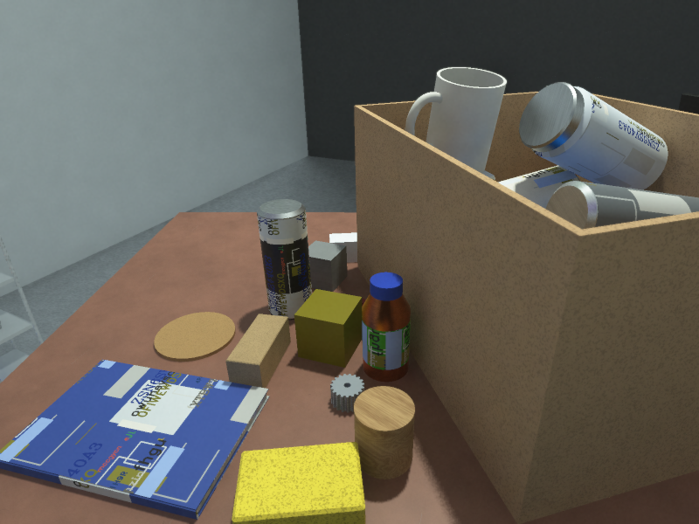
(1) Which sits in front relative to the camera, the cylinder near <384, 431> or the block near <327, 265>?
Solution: cylinder
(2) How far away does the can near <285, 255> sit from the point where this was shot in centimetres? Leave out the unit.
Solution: 51.8
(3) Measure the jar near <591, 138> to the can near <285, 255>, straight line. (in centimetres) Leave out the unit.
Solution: 32.4
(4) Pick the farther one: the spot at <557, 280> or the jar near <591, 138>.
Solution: jar near <591, 138>
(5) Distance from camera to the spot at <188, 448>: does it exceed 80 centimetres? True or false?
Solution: false
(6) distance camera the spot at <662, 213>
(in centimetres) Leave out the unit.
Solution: 35.9
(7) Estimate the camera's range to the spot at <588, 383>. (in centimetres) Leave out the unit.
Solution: 28.2
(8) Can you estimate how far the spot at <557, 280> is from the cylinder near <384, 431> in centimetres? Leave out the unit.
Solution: 16.8
